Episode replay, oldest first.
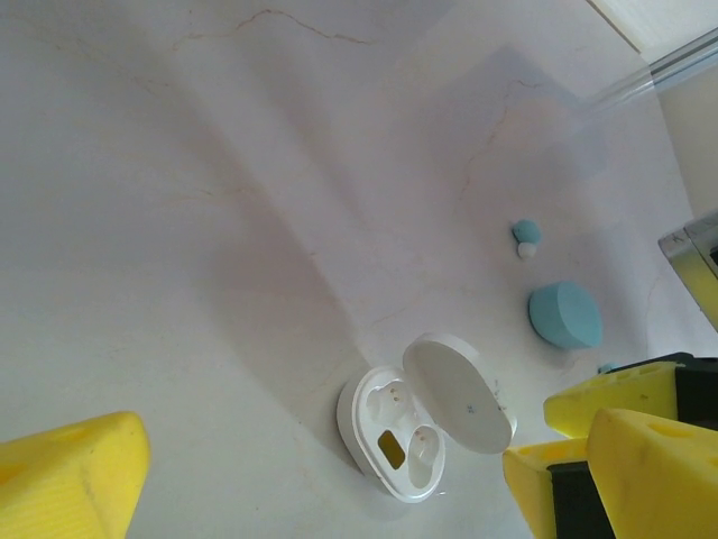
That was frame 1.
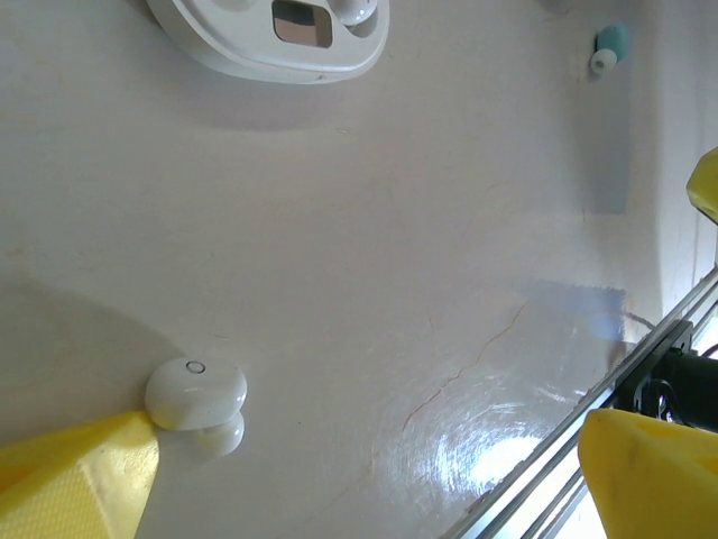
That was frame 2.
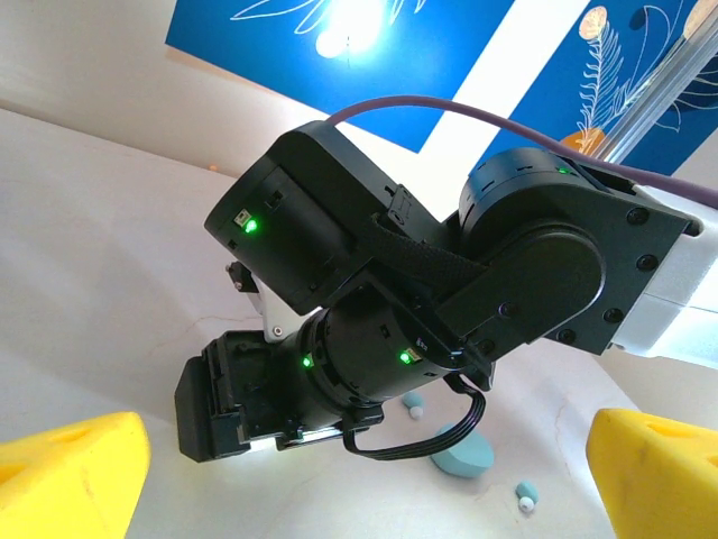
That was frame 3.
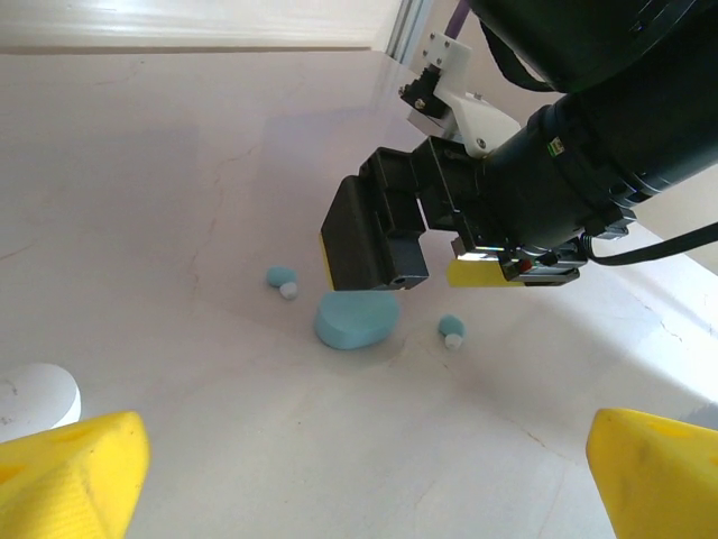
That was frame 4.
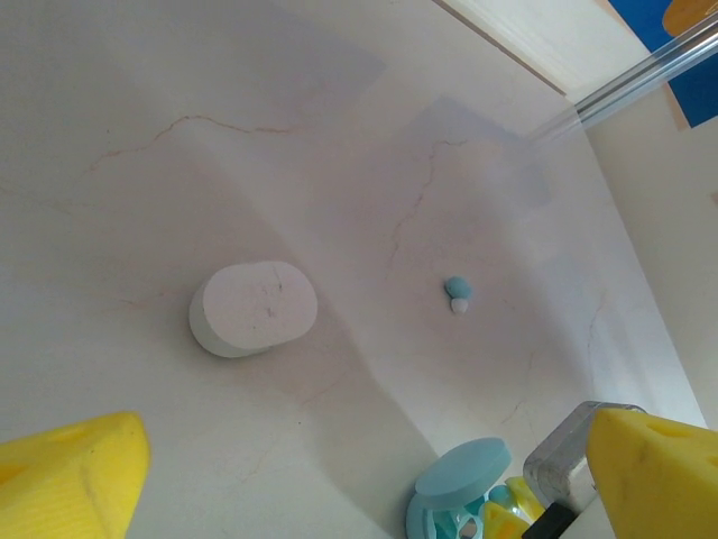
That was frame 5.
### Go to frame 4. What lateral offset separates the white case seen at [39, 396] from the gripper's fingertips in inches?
5.9 in left.

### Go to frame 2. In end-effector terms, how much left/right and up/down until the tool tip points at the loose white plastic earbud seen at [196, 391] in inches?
1.5 in left, then 0.2 in up.

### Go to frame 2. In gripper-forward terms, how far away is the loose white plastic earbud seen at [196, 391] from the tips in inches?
Approximately 0.3 in.

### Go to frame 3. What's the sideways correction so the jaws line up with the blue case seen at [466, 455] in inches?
3.6 in right.

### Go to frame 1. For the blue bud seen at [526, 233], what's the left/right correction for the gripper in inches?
4.5 in right.

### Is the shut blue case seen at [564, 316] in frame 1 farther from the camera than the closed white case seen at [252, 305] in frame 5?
Yes.

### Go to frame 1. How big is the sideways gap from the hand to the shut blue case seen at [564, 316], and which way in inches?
5.1 in right.

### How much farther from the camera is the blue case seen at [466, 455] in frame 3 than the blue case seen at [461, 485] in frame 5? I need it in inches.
7.1 in.

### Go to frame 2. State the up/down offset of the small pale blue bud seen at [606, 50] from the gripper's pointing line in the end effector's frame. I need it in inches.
3.0 in up.

